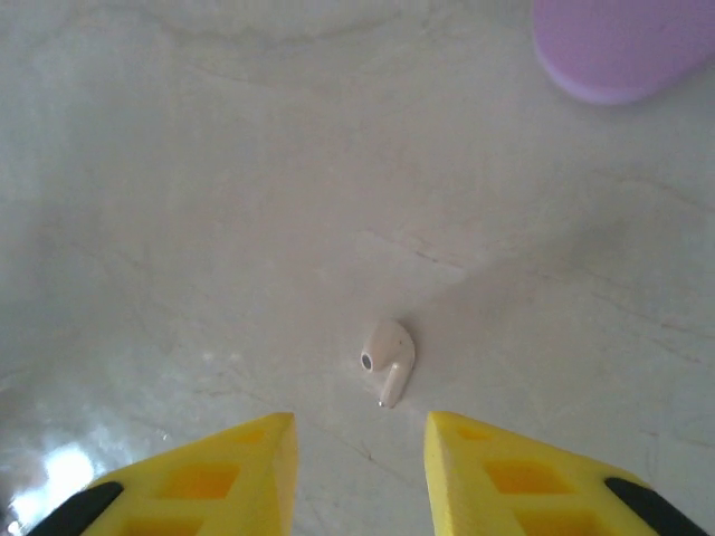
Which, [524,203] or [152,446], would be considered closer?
[524,203]

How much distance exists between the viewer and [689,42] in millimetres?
97

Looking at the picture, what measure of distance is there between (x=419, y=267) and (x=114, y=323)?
0.570 ft

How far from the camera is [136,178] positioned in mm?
206

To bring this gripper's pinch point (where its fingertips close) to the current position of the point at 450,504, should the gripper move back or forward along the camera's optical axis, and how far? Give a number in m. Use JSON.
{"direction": "back", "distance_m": 0.022}

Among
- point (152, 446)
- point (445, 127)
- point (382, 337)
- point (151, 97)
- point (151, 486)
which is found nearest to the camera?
point (151, 486)

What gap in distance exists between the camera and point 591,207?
11.9 cm

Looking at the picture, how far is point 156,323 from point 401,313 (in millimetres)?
130

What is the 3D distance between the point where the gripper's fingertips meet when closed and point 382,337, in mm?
65

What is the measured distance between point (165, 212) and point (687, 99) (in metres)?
0.192

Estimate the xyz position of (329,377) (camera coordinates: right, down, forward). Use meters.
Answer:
(-0.009, 0.042, 0.170)

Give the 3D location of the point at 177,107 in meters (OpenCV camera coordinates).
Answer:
(-0.075, -0.069, 0.187)

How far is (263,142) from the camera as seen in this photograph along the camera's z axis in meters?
0.168

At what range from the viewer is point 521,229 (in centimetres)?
12.9

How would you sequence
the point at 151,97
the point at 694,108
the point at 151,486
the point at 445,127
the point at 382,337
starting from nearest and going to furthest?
the point at 151,486, the point at 694,108, the point at 445,127, the point at 382,337, the point at 151,97

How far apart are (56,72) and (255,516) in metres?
0.253

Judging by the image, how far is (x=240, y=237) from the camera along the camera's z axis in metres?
0.181

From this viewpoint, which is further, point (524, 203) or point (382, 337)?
point (382, 337)

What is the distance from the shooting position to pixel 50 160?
0.779 feet

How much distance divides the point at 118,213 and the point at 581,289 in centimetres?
20.5

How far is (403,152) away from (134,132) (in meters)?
0.134

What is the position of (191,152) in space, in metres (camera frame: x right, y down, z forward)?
(-0.069, -0.050, 0.187)

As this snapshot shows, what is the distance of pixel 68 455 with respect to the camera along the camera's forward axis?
0.275 meters

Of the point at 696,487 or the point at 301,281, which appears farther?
the point at 301,281

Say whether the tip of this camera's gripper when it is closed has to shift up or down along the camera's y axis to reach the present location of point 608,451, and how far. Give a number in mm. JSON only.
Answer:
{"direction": "down", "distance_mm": 18}

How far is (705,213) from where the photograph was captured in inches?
4.25

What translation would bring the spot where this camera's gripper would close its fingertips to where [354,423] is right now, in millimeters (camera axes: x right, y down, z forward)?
(-1, 24, 75)
